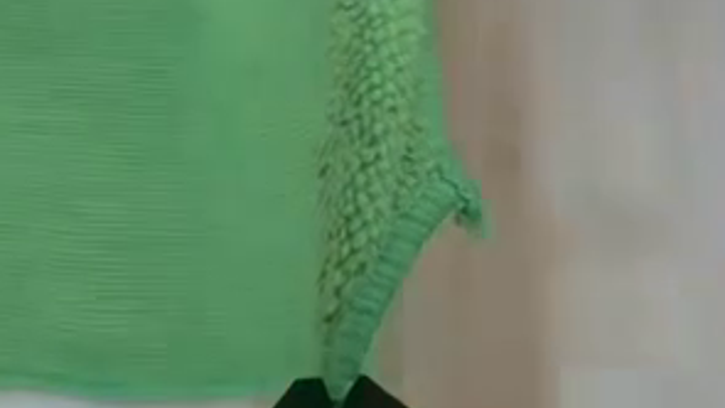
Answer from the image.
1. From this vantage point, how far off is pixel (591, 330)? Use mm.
Around 232 millimetres.
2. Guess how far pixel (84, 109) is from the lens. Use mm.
214 millimetres from the camera.
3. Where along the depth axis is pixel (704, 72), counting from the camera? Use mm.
Looks like 264 millimetres.
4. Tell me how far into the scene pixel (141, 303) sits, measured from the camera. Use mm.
Approximately 202 millimetres.
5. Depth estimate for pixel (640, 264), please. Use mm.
Close to 241 millimetres.
